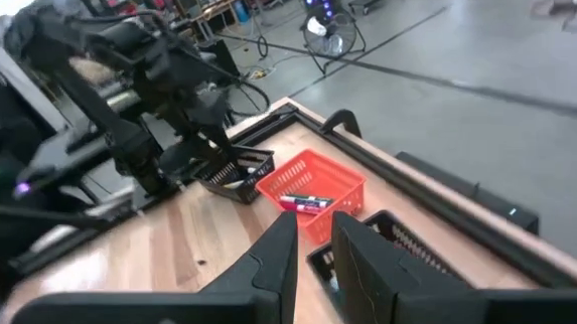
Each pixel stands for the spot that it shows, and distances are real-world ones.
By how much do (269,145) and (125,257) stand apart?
0.373 meters

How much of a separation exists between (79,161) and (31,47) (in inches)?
22.20

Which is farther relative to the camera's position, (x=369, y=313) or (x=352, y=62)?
(x=352, y=62)

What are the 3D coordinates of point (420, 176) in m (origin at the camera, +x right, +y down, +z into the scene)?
(0.191, 0.021, 0.476)

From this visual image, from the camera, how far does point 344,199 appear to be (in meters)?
0.439

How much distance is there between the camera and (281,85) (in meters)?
3.621

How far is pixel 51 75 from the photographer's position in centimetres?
58.4

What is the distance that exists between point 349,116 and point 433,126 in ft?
5.141

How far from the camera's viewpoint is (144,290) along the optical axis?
0.517 m

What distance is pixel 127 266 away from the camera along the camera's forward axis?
1.915 ft

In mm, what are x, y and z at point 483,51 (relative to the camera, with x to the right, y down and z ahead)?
(1506, -850, 2542)

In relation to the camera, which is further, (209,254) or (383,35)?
(383,35)

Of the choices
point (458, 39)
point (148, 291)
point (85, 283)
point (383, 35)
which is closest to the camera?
point (148, 291)

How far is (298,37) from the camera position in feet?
15.008

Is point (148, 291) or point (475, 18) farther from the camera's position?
point (475, 18)

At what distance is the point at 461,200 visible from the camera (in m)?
0.412

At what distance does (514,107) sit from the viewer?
6.225 ft

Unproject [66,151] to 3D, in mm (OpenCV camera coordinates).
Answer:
(-765, -36, 1102)

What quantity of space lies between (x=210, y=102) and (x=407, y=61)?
2772 mm

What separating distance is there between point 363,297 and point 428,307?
0.097ft

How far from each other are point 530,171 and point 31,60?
182.5 cm

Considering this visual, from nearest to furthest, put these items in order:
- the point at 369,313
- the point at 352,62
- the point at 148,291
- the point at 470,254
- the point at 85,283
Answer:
the point at 369,313 < the point at 470,254 < the point at 148,291 < the point at 85,283 < the point at 352,62

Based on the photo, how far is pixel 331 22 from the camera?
11.298ft
